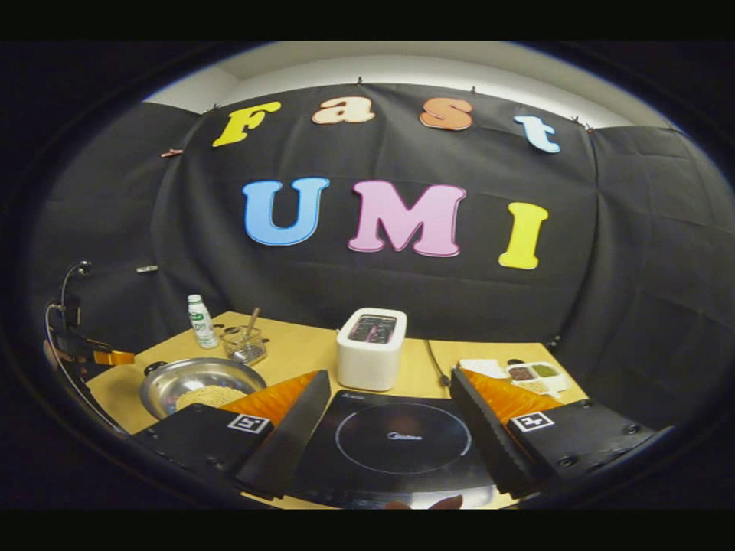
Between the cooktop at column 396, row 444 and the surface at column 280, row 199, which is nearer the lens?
The nearer one is the cooktop at column 396, row 444.
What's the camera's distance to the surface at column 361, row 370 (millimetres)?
Around 390 millimeters.
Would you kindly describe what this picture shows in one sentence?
A fisheye view from a gripper with orange-lined fingers shows a wooden table holding a cooktop, a white appliance, a metal bowl and some containers, in front of a black curtain with colourful letters spelling "Fast UMI".
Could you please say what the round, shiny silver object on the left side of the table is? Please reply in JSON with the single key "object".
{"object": "metal bowl"}
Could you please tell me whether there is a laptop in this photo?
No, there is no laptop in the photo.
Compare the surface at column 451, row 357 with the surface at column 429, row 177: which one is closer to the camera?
Closer: the surface at column 451, row 357
